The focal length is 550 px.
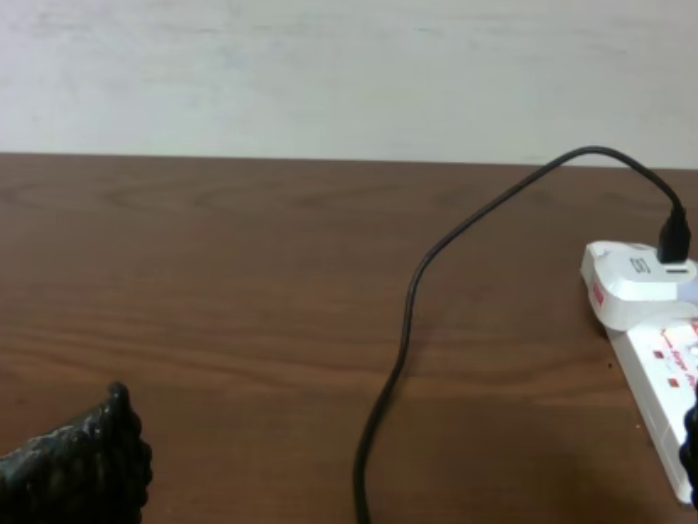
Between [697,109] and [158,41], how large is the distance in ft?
1.860

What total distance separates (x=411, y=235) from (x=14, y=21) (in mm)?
472

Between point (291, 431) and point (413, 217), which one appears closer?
point (291, 431)

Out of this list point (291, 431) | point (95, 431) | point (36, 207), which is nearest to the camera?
point (95, 431)

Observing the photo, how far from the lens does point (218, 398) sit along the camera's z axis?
1.089 ft

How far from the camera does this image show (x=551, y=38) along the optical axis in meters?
0.520

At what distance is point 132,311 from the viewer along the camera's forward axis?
0.409 meters

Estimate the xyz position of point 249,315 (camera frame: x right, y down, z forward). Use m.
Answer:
(-0.069, 0.037, 0.395)

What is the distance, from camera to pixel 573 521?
0.809ft

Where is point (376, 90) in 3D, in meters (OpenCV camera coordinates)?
(0.030, -0.181, 0.575)

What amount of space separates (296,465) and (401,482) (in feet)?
0.179

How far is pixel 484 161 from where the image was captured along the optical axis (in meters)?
0.601

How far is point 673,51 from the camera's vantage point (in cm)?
50.9

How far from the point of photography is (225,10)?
553mm

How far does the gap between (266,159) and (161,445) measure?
1.291 feet

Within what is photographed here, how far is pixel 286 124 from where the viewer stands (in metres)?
0.609

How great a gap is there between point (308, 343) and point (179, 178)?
0.314 m

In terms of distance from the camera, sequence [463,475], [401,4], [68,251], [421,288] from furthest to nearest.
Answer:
[401,4], [68,251], [421,288], [463,475]

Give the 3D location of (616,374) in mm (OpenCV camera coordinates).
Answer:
(163, 69, 320)

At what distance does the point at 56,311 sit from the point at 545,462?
34.6 centimetres

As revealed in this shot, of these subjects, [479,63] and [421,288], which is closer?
[421,288]

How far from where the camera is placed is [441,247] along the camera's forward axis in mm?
442

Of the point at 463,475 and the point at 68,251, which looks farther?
the point at 68,251
